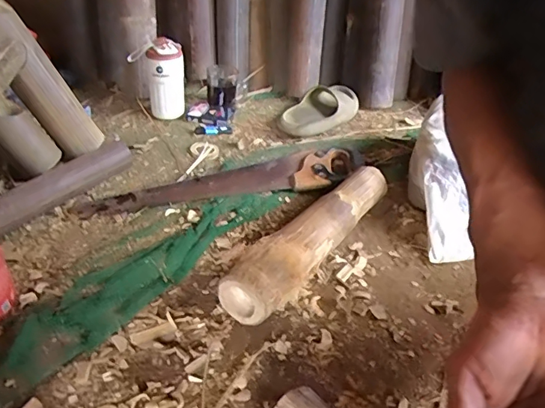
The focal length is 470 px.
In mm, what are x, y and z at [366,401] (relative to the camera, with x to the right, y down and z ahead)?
(100, 210, 514)

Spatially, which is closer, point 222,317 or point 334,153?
point 222,317

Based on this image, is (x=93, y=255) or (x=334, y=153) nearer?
(x=93, y=255)

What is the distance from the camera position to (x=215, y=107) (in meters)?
1.06

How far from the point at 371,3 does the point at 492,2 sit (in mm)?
868

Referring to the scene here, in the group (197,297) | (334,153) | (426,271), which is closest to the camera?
(197,297)

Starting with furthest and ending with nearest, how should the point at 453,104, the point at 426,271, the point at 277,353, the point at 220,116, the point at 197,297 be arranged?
1. the point at 220,116
2. the point at 426,271
3. the point at 197,297
4. the point at 277,353
5. the point at 453,104

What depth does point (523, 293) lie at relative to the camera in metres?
0.32

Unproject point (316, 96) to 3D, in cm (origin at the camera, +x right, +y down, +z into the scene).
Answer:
(10.0, -25.0, 110.8)

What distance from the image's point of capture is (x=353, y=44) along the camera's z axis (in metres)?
1.15

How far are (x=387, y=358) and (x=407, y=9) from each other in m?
0.86

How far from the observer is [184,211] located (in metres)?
0.74

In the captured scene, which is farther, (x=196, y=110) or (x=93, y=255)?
(x=196, y=110)

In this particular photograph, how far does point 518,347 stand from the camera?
29.7 centimetres

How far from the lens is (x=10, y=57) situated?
67.0cm

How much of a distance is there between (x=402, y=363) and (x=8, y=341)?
0.44 metres

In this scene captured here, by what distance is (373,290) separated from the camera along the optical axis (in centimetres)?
65.5

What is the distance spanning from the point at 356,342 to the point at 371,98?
70.7cm

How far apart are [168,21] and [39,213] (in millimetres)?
628

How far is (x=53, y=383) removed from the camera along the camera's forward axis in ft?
1.59

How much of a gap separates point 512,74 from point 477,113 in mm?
47

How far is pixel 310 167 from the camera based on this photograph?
0.85 m

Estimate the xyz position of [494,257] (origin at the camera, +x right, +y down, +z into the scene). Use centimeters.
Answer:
(15.1, 3.6, 33.5)
